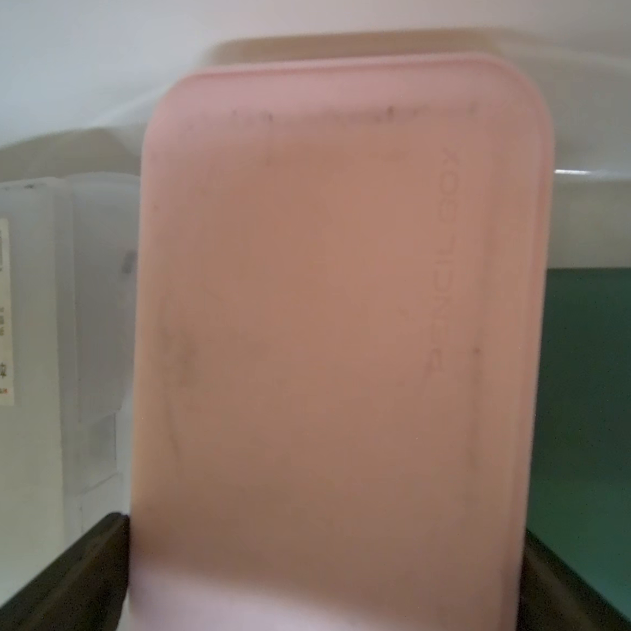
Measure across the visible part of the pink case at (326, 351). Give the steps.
True size ≈ 9.0 cm
Edge pixels: (136, 346), (539, 357)
Size in pixels = √((539 - 136)² + (357 - 346)²) = 403 px
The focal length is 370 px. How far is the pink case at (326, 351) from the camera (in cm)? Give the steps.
Distance from the camera = focal length · true size / size in pixels = 370 · 9.0 / 403 = 8.3 cm
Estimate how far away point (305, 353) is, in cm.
8.3
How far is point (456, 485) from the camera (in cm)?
7.7
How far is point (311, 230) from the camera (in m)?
0.079
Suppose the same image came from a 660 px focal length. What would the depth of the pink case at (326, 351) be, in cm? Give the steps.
Distance from the camera = focal length · true size / size in pixels = 660 · 9.0 / 403 = 14.7 cm
